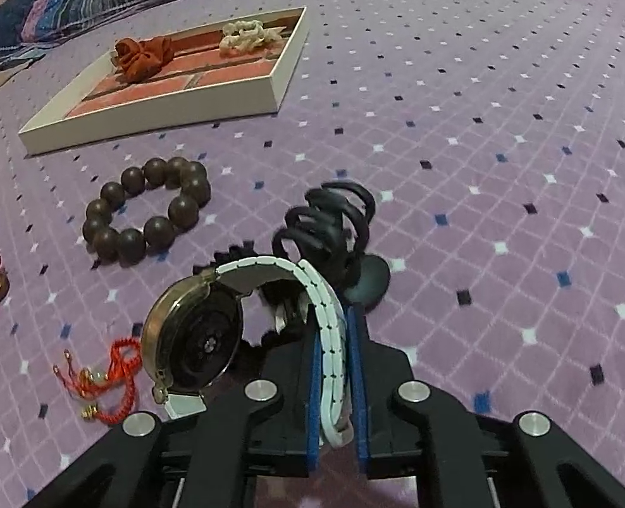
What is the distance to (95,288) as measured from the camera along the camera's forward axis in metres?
0.212

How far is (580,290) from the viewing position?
0.154 m

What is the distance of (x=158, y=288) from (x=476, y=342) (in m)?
0.162

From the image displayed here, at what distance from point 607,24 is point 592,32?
0.074 m

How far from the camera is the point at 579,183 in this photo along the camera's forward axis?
0.651 ft

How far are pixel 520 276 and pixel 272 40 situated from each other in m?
0.433

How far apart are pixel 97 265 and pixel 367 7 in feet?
1.723

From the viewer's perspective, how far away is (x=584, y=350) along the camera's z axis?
0.445 ft

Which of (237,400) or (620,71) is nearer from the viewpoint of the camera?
(237,400)

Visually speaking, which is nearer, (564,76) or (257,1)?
(564,76)

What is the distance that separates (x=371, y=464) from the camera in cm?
6.3

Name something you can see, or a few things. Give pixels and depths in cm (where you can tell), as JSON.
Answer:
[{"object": "wristwatch", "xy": [195, 336], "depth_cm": 11.1}, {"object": "brown bead bracelet", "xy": [147, 209]}, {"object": "red cord bracelet", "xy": [109, 377]}]

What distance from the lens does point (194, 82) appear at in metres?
0.401

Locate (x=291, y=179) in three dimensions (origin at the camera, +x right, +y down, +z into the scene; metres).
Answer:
(-0.014, -0.047, 0.245)

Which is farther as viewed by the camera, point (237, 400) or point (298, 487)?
point (298, 487)

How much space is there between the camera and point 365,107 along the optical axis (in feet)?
0.979

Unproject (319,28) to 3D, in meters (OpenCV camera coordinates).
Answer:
(0.007, -0.305, 0.468)

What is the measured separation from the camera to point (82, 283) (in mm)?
217
